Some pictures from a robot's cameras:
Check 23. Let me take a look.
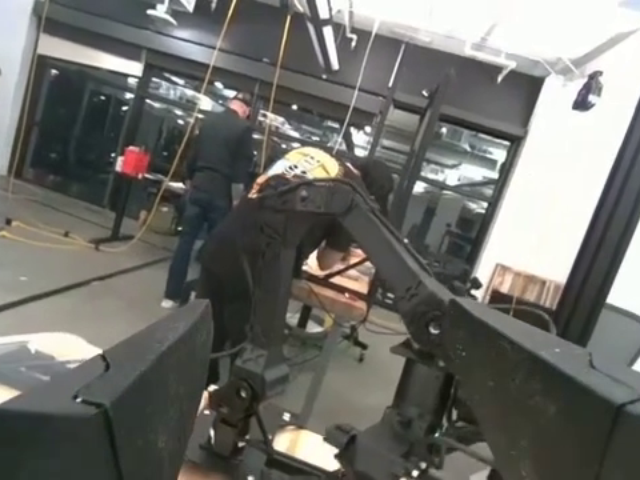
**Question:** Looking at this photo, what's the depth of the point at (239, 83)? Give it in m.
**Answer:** 4.51 m

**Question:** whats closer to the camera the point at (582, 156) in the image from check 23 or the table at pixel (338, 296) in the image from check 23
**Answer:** the table at pixel (338, 296) in the image from check 23

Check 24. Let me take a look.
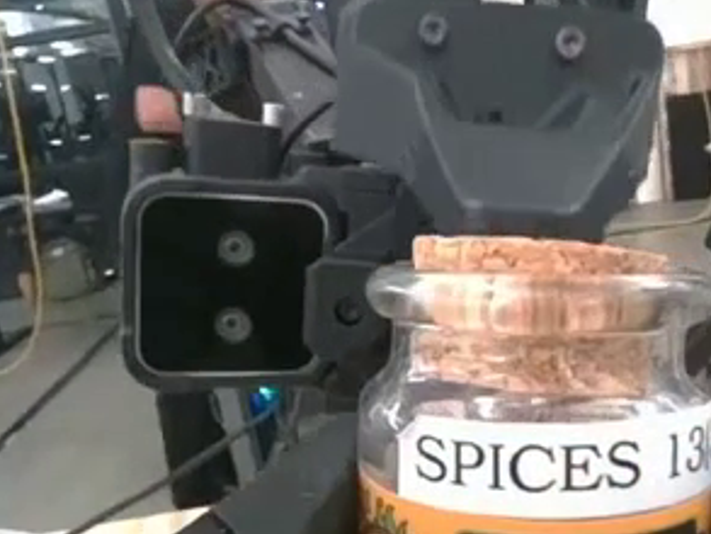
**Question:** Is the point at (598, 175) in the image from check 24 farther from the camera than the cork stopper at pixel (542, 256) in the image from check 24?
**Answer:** yes

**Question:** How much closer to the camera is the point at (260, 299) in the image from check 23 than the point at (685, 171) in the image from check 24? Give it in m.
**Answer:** 4.06 m

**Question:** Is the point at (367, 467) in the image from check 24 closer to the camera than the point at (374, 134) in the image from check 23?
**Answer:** yes

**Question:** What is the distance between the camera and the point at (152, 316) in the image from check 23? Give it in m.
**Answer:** 3.25 m

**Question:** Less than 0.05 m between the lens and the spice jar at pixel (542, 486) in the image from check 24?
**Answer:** no

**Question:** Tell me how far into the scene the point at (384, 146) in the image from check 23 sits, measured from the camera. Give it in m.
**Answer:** 4.27 m

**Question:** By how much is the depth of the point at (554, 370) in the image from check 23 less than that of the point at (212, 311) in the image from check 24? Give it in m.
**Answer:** 0.11 m

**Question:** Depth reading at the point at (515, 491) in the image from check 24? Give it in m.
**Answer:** 0.07 m

